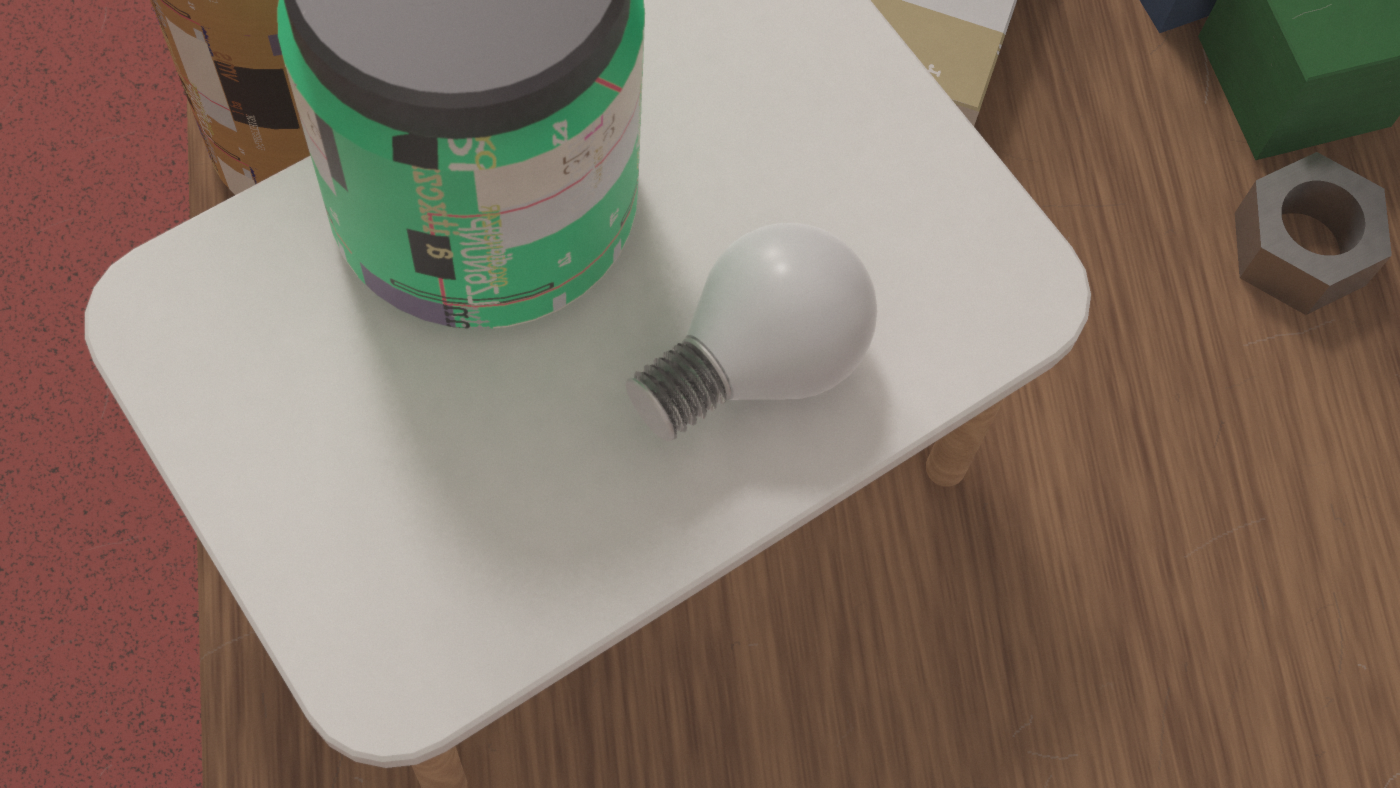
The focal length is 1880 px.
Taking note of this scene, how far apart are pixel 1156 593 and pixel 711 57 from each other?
19.7cm

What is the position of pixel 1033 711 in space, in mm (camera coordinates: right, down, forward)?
(91, 86, 511)

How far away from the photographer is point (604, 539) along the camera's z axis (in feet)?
1.35

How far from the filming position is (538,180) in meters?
0.37

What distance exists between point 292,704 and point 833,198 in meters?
0.20

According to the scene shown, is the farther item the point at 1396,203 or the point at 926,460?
the point at 1396,203

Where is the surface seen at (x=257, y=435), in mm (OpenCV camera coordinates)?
(-98, 9, 418)

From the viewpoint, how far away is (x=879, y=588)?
0.52 m

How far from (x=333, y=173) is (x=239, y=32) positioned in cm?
9.7

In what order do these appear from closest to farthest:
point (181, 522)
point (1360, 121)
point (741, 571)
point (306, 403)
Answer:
1. point (306, 403)
2. point (741, 571)
3. point (1360, 121)
4. point (181, 522)

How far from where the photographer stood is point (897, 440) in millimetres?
425

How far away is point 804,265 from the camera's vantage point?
39.8 cm

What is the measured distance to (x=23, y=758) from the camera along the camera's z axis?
46.15 inches

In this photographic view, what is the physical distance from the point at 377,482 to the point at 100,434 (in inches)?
35.61

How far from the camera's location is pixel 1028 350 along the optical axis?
43.6 cm

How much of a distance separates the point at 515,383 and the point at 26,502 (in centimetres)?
90.7

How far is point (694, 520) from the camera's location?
0.42 metres

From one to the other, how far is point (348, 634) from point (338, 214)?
0.09 meters

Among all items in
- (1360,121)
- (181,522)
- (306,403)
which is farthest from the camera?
(181,522)

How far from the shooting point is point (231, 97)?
0.49m

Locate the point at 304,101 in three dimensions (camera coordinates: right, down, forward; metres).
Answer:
(-0.077, -0.057, 0.364)

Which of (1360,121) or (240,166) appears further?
(1360,121)
